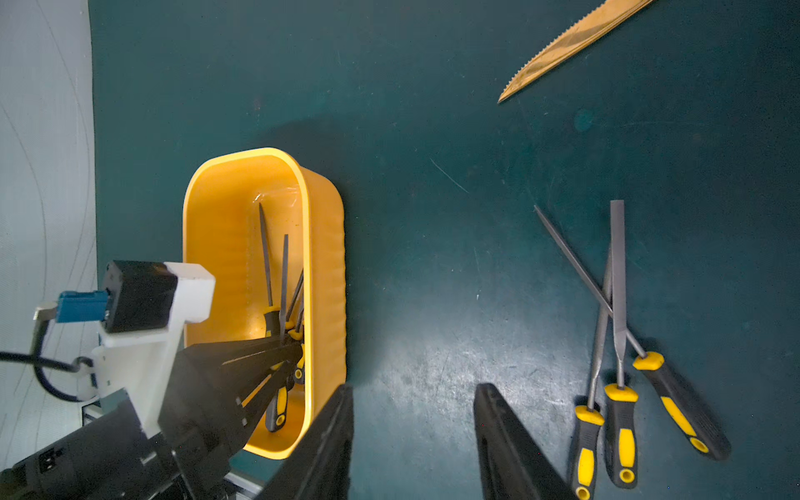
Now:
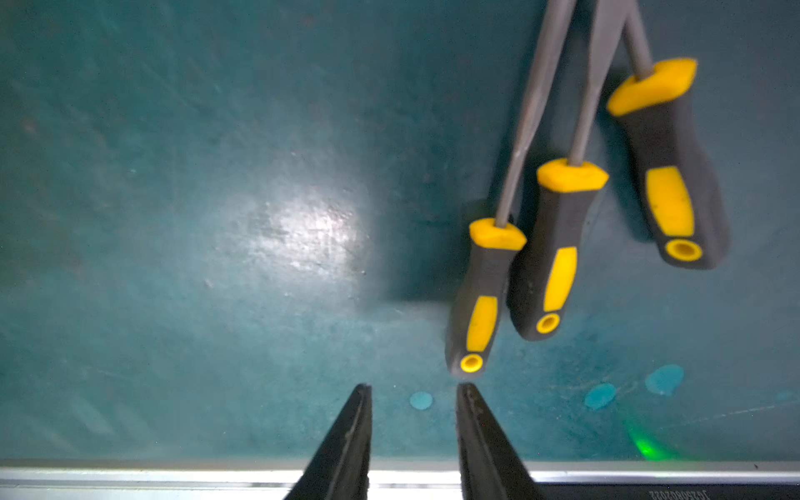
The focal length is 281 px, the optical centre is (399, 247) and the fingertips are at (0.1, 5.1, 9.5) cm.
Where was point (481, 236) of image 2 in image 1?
[579, 413]
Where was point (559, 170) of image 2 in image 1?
[613, 389]
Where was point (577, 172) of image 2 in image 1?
[620, 391]
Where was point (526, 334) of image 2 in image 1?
[614, 481]
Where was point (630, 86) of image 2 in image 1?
[637, 360]
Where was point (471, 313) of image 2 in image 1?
[579, 458]
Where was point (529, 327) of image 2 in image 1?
[615, 475]
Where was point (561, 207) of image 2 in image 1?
[617, 408]
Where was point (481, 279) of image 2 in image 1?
[582, 438]
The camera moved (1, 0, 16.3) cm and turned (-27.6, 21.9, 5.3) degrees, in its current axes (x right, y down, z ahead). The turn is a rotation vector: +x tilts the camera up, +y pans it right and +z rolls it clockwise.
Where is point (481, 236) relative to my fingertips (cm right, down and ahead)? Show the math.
In image 1: (579, 413)
Lens distortion: small, but non-square pixels can throw off triangulation
Estimated depth ≈ 9.0 cm
Right of the camera = (x - centre x) × depth / focal length = (481 - 399) × 9.0 / 281 = 2.6 cm
Down from the camera = (y - centre y) × depth / focal length = (236 - 247) × 9.0 / 281 = -0.4 cm
Offset = (right, down, depth) - fingertips = (2.6, -0.4, 9.0) - (0.1, 5.1, 9.5) = (2.5, -5.5, -0.5) cm
Between the fingers? no
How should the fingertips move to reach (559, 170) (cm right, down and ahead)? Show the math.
In image 1: (613, 389)
Lens distortion: small
Without the rotation = (613, 389) rotated by (27.6, -21.9, -5.3) degrees = (468, 221)
Parallax in x = 468 - 559 = -91 px
Pixels from centre = 468 - 399 = 69 px
Depth = (focal length × move right - pixels from centre × move ahead) / parallax = (281 × 1 - 69 × 16.3) / (-91) = (281 - 1124.7) / (-91) = -843.7 / (-91) = 9.3 cm
Right of the camera = (x - centre x) × depth / focal length = (559 - 399) × 9.3 / 281 = 5.3 cm
Down from the camera = (y - centre y) × depth / focal length = (170 - 247) × 9.3 / 281 = -2.5 cm
Offset = (right, down, depth) - fingertips = (5.3, -2.5, 9.3) - (0.1, 5.1, 9.5) = (5.2, -7.6, -0.2) cm
Between the fingers? no
